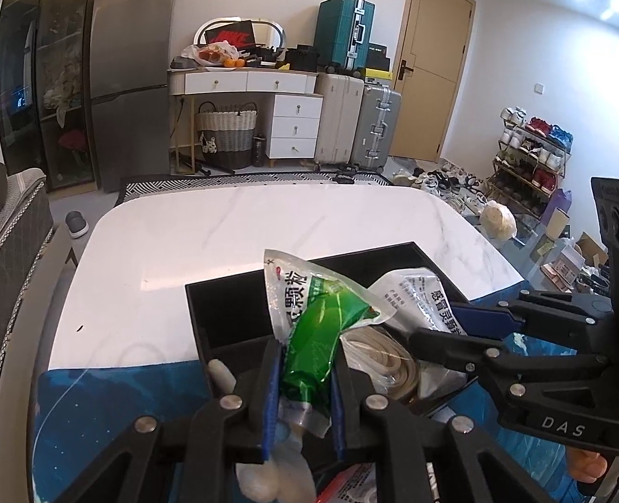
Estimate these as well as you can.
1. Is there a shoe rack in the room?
Yes, there is a shoe rack on the right with shoes on it.
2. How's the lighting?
Bright indoor lighting
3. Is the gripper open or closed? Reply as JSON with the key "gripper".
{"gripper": "closed"}
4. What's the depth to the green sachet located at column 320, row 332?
The green sachet located at column 320, row 332 sits about 0.104 m away.
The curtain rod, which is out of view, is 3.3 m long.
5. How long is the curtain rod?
3.3 m
